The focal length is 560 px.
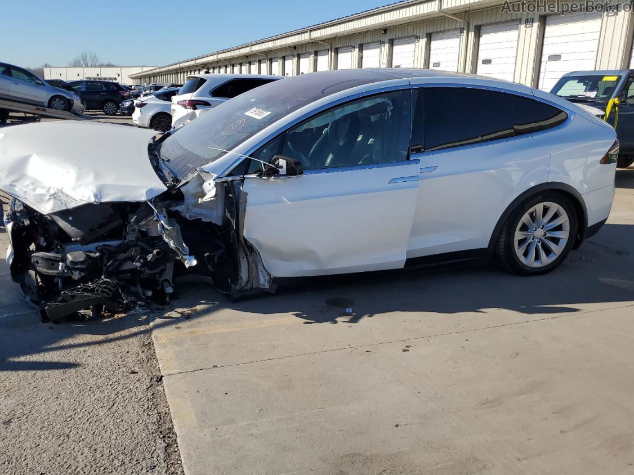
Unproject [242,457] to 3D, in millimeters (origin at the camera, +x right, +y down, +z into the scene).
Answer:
(-350, 1042, 2662)

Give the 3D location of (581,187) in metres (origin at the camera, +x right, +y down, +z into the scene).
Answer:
(2.36, -0.45, 4.97)

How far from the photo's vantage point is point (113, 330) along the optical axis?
153 inches

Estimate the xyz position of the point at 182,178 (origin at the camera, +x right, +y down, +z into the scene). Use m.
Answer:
(-1.01, -0.45, 4.23)

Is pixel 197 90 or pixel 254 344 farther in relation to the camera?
pixel 197 90

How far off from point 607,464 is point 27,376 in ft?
10.4

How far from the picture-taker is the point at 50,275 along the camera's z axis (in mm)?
4060

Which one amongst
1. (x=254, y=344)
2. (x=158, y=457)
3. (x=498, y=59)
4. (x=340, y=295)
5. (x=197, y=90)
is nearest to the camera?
(x=158, y=457)

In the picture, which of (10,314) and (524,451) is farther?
(10,314)

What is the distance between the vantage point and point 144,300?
420 cm

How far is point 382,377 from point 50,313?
2.29 m

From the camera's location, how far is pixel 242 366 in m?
3.49

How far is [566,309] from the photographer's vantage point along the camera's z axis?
14.5 feet

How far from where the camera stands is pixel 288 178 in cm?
403

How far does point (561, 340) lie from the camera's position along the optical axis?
388cm

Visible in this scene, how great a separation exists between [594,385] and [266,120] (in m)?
2.93

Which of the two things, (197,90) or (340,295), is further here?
(197,90)

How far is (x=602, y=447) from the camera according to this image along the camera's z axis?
109 inches

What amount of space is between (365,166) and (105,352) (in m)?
2.24

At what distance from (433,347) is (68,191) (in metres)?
2.67

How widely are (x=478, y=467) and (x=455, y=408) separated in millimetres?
481

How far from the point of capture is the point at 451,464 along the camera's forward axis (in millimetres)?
2644

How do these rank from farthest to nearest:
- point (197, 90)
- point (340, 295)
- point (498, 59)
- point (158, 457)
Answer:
point (498, 59) > point (197, 90) > point (340, 295) > point (158, 457)
